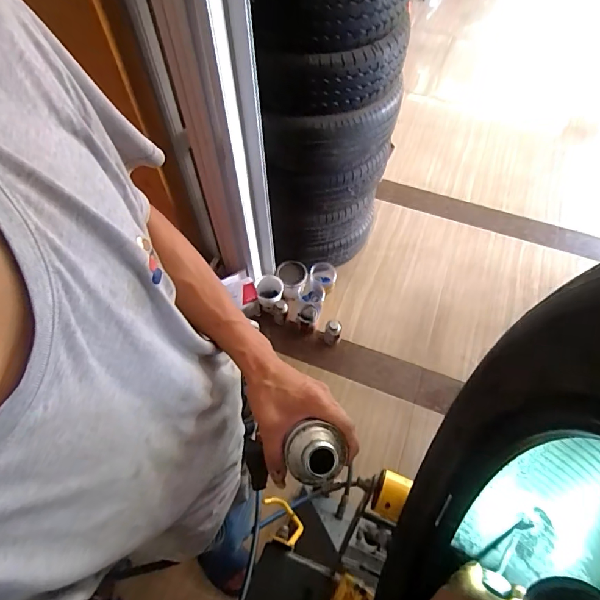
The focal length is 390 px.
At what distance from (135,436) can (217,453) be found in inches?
6.98

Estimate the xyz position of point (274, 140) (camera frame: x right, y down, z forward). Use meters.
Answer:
(-0.075, -0.472, 1.170)

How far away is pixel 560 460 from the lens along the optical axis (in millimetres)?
456

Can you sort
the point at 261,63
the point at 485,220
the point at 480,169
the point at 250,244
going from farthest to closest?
the point at 480,169 > the point at 485,220 > the point at 250,244 > the point at 261,63

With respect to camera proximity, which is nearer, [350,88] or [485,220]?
[350,88]

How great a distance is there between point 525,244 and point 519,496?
5.412ft

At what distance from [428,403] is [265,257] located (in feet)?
2.758

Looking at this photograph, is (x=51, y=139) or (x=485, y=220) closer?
(x=51, y=139)

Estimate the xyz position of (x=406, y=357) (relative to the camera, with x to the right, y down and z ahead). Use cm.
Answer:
(42.3, 22.7, 157.0)

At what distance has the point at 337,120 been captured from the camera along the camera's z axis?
1.127 meters

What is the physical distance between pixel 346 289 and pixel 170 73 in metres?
1.056

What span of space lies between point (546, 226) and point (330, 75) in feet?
4.715

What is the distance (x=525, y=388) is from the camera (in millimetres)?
290

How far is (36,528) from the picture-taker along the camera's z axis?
22.7 centimetres

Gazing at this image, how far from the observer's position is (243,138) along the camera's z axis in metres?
1.110

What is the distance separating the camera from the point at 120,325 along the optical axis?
274 mm

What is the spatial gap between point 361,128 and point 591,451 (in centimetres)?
100.5

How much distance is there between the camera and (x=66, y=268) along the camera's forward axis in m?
0.226

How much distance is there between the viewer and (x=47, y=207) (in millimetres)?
219

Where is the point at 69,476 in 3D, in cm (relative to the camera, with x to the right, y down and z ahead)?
(-14.1, 10.8, 24.2)

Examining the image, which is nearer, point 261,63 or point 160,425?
point 160,425

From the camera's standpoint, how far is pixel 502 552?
1.614 feet

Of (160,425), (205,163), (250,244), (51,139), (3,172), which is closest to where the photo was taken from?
(3,172)
